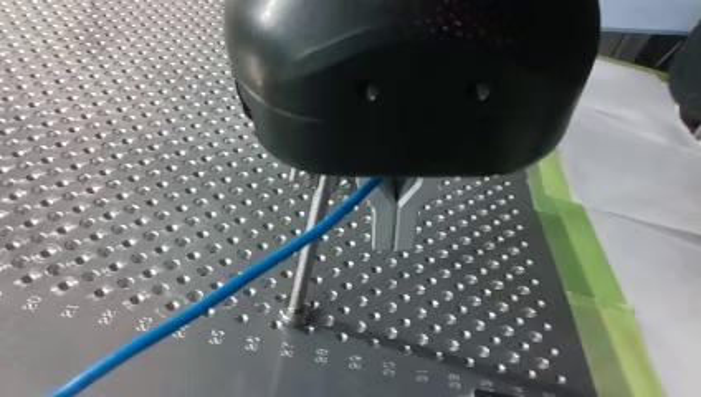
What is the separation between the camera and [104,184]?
0.350 meters

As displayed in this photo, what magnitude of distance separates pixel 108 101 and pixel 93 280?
195 mm

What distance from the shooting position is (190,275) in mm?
309

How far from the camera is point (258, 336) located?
0.288 meters

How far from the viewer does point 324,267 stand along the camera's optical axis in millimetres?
339

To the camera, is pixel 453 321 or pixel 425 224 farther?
pixel 425 224

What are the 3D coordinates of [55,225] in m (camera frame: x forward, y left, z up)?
(0.313, 0.187, -0.007)

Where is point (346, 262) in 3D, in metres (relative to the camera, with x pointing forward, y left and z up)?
(0.348, 0.007, -0.033)

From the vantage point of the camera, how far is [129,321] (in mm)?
277

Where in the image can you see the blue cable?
(215,293)

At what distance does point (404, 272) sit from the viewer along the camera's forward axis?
35.2 cm

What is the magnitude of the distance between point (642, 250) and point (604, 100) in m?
0.325

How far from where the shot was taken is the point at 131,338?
0.270 meters

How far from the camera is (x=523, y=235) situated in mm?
414

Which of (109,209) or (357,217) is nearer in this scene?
(109,209)

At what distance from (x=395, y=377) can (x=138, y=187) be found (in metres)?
0.220

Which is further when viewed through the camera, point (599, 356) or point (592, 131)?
point (592, 131)

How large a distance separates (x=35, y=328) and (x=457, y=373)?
0.233 m

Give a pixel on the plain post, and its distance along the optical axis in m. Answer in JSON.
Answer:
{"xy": [301, 267], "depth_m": 0.273}
